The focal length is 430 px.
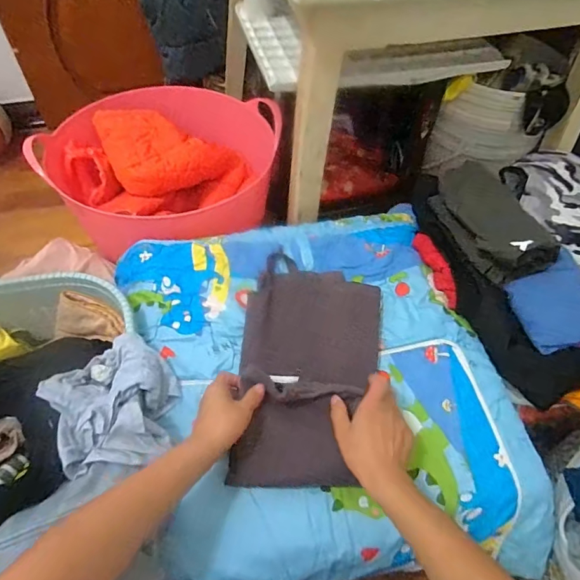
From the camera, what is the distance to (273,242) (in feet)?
2.468

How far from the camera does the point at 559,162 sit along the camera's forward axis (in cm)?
78.8

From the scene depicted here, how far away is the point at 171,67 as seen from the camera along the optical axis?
1254mm

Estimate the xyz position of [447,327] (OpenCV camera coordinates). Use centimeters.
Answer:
(24.5, 5.9, 67.6)

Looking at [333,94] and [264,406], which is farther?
[333,94]

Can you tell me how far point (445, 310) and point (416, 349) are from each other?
0.093 metres

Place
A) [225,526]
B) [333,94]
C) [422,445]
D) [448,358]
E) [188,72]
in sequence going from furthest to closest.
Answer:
[188,72]
[333,94]
[448,358]
[422,445]
[225,526]

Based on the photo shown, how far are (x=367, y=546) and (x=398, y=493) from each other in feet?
0.366

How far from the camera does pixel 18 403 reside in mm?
731

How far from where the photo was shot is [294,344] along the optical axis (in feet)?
2.122

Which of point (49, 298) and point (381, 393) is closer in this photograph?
point (381, 393)

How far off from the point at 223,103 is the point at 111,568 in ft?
2.915

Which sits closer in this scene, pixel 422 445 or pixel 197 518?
pixel 197 518

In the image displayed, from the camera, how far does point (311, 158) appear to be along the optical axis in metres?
0.782

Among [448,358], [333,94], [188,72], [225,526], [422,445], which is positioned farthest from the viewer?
[188,72]

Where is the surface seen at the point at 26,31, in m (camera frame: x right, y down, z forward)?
(-0.733, -0.719, 1.207)

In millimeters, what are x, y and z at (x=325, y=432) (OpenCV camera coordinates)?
(45, 181, 552)

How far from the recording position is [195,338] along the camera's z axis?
64.1cm

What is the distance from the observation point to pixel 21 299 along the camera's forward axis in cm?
66.3

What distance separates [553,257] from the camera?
68.9 cm

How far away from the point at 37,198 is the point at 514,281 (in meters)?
1.294

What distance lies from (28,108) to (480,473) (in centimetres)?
152.2

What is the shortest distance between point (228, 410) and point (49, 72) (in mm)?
1299
